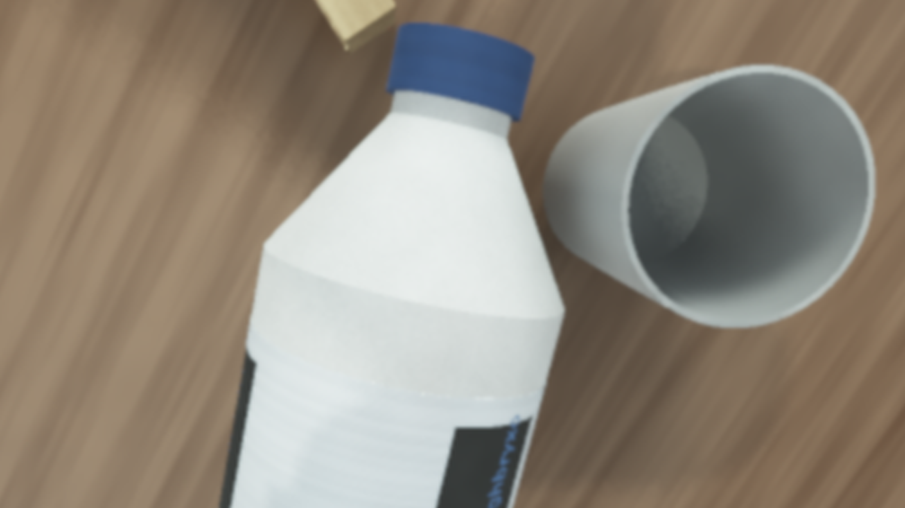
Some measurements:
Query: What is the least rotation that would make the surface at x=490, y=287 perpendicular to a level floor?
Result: 51°
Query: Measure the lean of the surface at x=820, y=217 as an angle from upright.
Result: 1°
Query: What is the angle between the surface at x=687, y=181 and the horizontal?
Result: 0°
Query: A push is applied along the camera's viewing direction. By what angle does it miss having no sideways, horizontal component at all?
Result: 9°
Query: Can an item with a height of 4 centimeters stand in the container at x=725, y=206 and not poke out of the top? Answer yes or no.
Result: yes
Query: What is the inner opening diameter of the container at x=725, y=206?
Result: 4 centimeters
